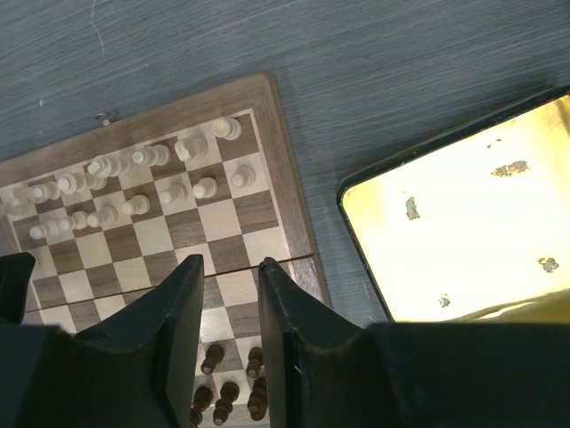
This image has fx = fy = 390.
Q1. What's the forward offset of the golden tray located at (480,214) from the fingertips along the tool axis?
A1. 10.4 cm

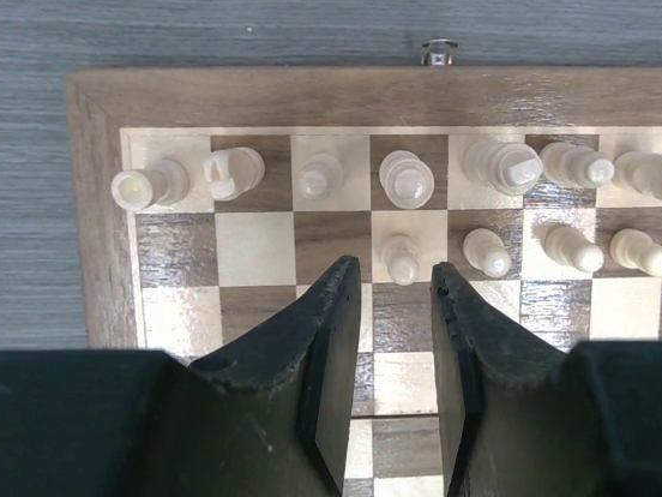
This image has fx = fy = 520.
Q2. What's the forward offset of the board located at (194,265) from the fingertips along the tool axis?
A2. 3.3 cm

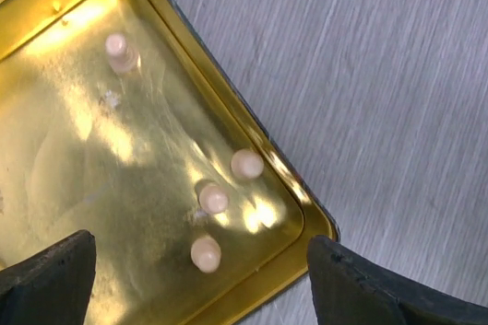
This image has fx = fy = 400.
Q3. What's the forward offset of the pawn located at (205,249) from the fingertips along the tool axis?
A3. 2.5 cm

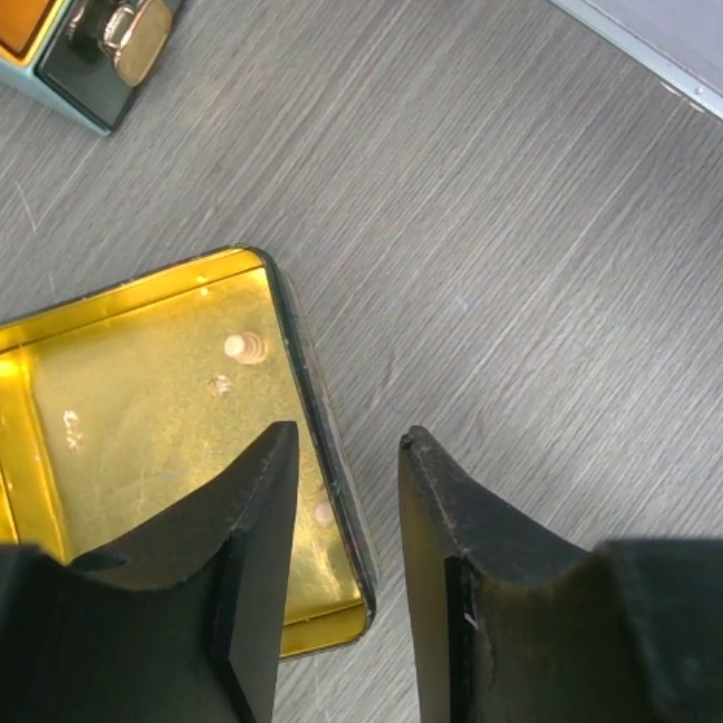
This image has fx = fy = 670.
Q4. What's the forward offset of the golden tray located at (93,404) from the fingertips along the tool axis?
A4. 11.5 cm

